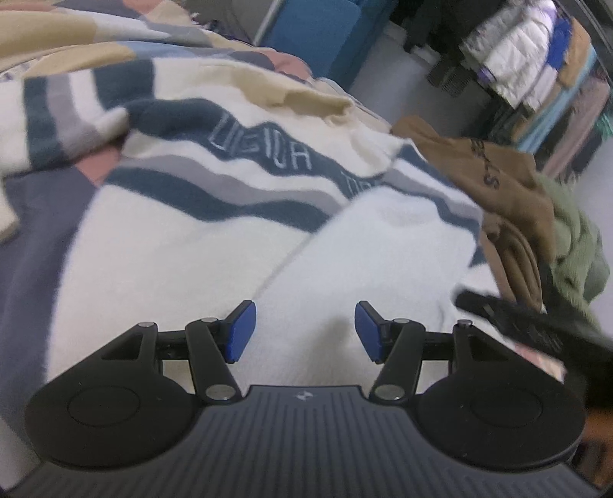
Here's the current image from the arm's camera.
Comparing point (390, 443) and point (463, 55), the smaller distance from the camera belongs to point (390, 443).
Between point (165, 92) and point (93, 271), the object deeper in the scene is point (165, 92).
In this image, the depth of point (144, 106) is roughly 0.21 m.
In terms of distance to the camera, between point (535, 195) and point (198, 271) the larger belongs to point (535, 195).
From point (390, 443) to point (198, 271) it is 0.14 m.
